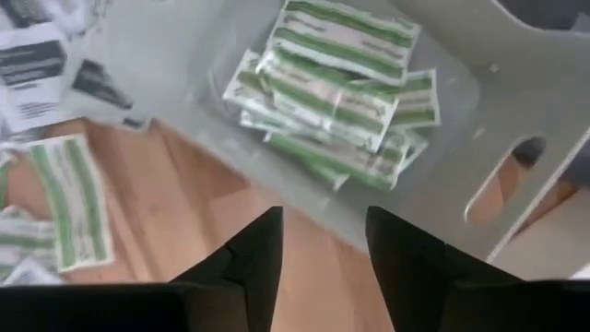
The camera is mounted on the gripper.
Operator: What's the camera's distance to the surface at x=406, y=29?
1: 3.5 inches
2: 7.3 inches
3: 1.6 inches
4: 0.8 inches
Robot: 2
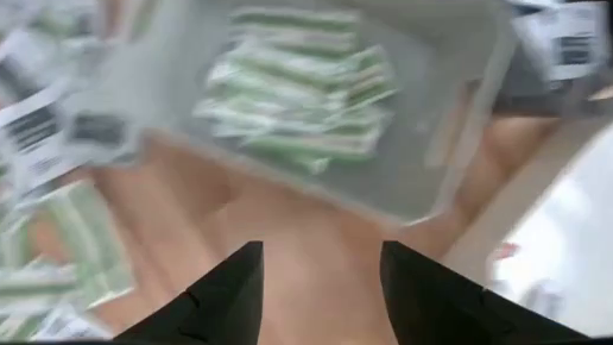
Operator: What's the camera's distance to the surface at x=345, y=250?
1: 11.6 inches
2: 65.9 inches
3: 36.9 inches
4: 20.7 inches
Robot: 1
